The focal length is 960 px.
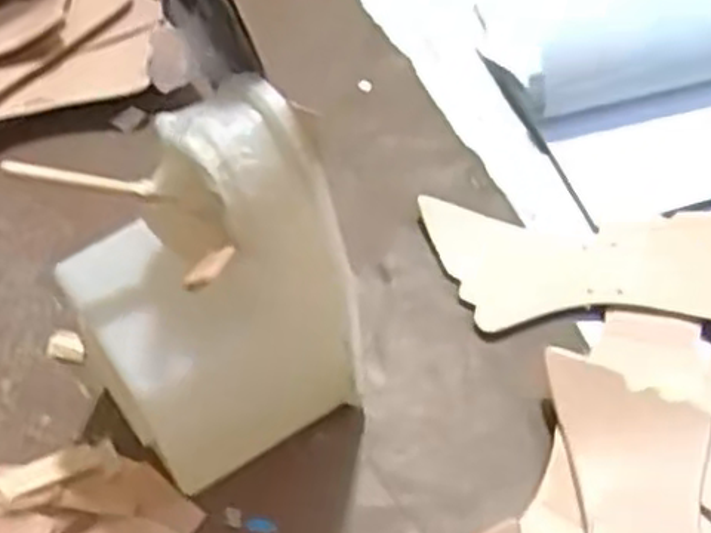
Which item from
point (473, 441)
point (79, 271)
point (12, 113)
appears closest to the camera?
point (79, 271)

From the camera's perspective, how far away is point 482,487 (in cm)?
51.8

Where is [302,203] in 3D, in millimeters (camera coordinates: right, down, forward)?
(-22, -27, 411)

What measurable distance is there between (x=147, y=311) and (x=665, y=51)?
41.4cm

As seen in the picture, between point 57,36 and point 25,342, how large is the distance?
0.263 metres

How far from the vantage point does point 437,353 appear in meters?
0.581

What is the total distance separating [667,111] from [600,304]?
0.642 feet

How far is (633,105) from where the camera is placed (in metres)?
0.688

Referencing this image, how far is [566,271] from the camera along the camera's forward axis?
600 millimetres

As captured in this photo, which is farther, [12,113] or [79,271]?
[12,113]

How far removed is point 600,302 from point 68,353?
1.065ft

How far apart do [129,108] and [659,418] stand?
16.46 inches

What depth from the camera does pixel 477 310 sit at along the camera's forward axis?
58.9 cm

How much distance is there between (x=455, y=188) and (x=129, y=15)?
0.925 feet

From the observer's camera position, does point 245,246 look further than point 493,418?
No

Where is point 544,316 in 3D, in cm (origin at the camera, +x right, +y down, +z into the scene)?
(11.6, 3.1, 58.4)

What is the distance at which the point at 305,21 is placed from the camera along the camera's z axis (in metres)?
0.754

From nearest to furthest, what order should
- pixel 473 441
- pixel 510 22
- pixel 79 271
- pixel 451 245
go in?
pixel 79 271, pixel 473 441, pixel 451 245, pixel 510 22

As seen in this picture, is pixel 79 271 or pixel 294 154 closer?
pixel 294 154

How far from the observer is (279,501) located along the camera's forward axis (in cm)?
52.0

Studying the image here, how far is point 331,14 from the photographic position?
75.9 cm

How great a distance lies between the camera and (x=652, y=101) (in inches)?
27.11

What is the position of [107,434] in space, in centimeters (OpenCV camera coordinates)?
(-14.0, 9.5, 54.1)
